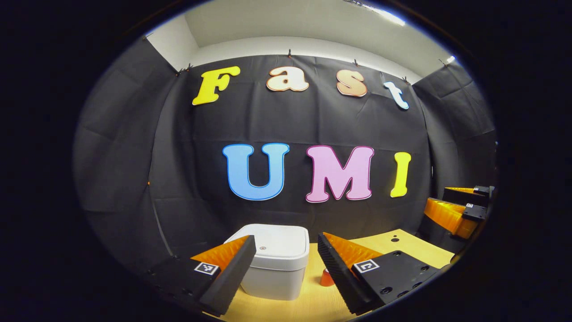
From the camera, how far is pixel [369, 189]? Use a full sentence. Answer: From the viewpoint of this photo, pixel [369, 189] is 67.2 centimetres away.
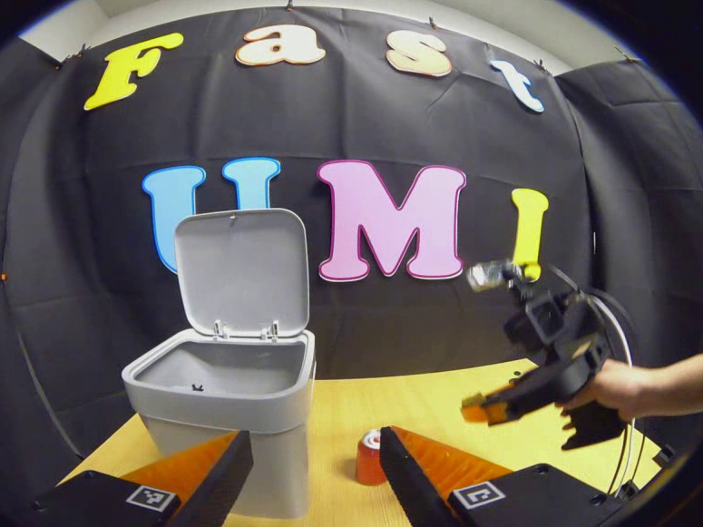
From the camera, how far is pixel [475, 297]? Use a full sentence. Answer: From the viewpoint of this photo, pixel [475, 297] is 75.4 centimetres away.
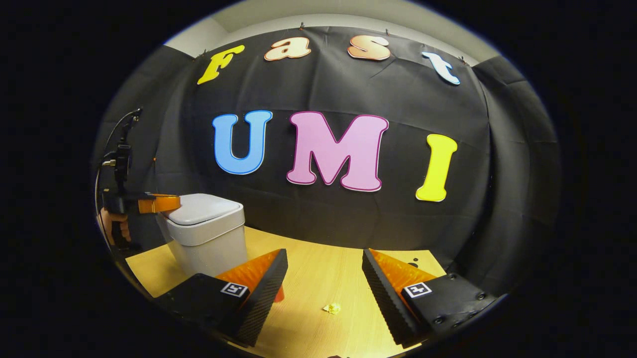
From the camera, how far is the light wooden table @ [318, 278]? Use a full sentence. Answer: From the viewpoint of this photo, the light wooden table @ [318, 278] is 45.5 centimetres away.
